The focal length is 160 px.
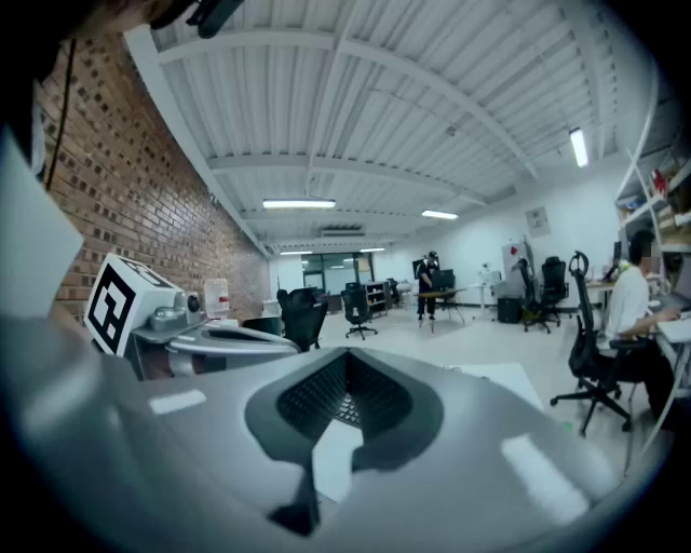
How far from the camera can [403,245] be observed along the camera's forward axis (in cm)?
583.2

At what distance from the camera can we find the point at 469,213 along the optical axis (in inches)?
149.62

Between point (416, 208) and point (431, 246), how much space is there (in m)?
1.709

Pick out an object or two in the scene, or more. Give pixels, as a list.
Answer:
- keyboard (348, 409)

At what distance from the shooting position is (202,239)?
1.462m

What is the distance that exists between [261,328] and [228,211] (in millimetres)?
2039

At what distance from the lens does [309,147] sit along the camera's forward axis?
1.777m

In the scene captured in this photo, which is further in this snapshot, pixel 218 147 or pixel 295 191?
pixel 295 191

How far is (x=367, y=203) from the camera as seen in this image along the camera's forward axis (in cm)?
357.0

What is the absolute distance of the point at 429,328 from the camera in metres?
2.937

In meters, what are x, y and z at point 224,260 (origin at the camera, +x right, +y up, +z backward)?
(-1.831, 0.147, -2.057)

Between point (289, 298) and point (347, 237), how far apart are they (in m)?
3.736

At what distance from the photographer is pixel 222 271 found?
200.2 cm

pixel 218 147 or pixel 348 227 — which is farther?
pixel 348 227

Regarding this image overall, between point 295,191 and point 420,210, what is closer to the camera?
point 295,191

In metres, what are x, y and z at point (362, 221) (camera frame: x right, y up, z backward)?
(0.388, 1.391, -4.509)

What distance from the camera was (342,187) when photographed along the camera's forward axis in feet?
9.290

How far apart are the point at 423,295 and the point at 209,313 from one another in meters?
3.316
